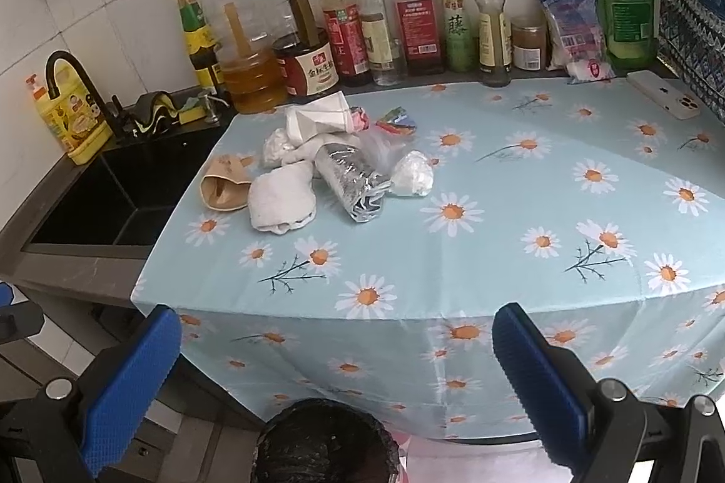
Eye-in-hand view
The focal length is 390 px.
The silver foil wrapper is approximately 50 millimeters in width.
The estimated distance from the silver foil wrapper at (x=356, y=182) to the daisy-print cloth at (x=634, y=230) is 307 millimeters.
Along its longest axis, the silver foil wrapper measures 94 millimeters.
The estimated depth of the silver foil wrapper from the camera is 397 millimeters.
